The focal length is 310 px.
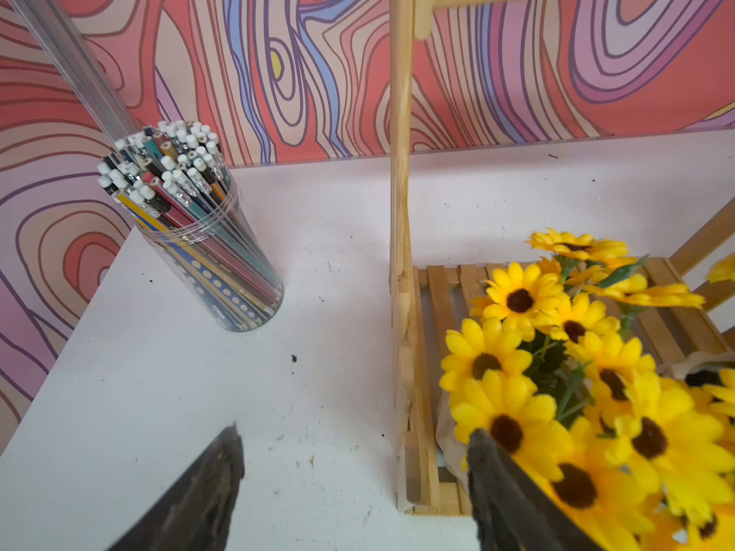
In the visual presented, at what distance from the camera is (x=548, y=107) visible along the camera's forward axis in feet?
1.618

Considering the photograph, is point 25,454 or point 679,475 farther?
point 25,454

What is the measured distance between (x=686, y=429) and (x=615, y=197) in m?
0.417

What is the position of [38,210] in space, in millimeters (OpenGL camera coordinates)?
(-413, 77, -360)

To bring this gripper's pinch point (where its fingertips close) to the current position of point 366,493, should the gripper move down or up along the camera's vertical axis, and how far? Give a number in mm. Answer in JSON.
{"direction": "down", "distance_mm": 115}

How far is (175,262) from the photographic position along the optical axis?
0.824 ft

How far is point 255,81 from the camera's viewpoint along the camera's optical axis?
0.446 meters

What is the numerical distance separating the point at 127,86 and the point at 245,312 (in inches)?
16.05

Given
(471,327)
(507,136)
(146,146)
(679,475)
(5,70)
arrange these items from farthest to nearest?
(507,136)
(5,70)
(146,146)
(471,327)
(679,475)

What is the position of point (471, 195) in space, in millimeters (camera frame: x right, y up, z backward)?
(144, 105, -440)

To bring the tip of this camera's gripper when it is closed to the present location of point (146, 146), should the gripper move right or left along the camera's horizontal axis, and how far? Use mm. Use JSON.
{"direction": "left", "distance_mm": 148}

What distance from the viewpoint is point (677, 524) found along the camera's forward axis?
0.101 m

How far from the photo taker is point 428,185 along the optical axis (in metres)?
0.459

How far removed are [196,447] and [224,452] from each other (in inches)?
9.36

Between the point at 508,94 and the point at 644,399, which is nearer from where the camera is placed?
the point at 644,399

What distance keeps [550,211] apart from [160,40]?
56.9cm

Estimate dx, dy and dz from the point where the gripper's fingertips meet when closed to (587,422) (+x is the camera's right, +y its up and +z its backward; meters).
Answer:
(0.077, 0.004, -0.010)

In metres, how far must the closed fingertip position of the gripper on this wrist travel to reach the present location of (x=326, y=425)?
0.202

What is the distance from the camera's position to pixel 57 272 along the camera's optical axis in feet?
1.248

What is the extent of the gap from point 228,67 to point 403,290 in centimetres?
45.7

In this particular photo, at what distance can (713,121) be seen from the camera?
0.519 meters

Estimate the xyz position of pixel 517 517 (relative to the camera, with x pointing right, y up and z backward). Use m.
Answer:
(0.033, -0.050, -0.071)

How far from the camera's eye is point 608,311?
0.487 feet

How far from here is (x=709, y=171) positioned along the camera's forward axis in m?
0.437

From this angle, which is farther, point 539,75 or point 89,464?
point 539,75

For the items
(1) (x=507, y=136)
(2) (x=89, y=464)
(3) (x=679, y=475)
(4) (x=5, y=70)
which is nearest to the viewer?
(3) (x=679, y=475)

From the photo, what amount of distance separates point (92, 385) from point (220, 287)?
185 mm
